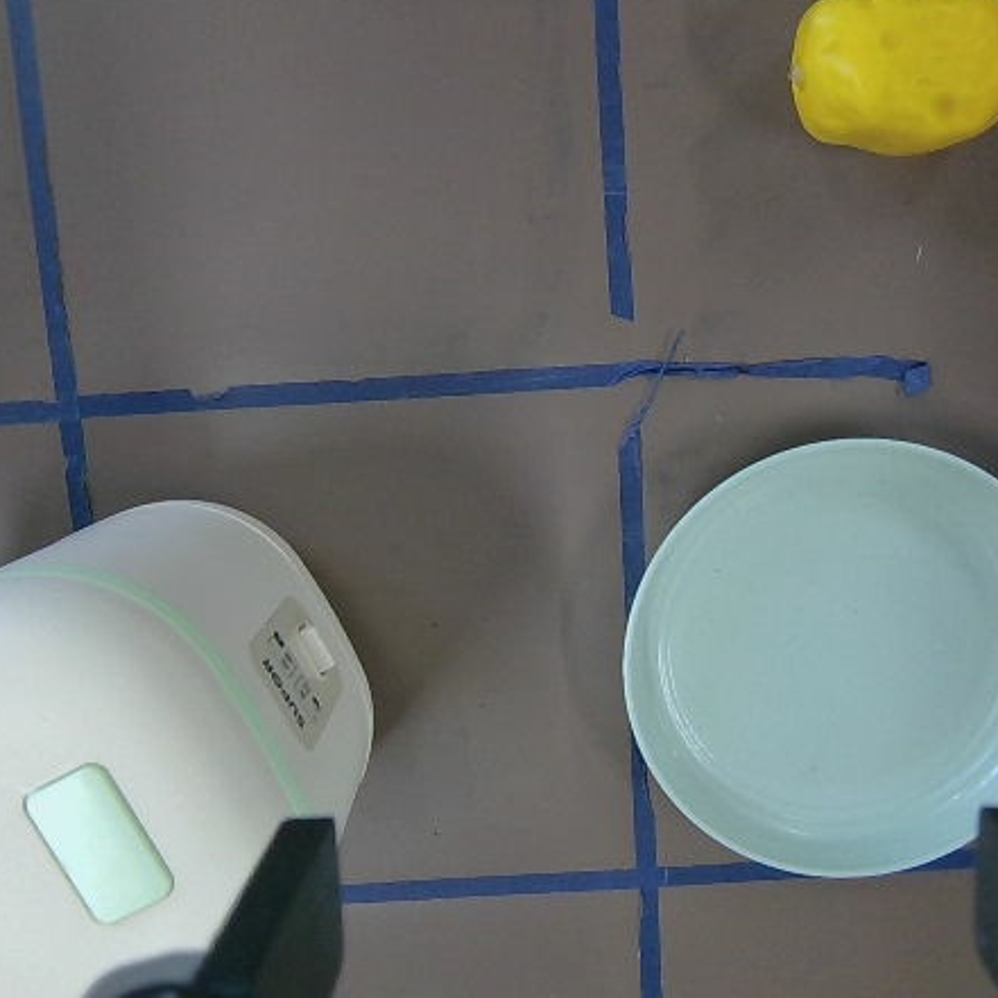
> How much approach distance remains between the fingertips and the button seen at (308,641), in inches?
9.4 in.
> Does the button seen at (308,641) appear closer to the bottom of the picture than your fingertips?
No.
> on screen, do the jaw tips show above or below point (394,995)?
Above.
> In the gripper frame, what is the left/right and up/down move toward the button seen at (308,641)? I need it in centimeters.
Left by 11.4 cm, then down by 3.5 cm.
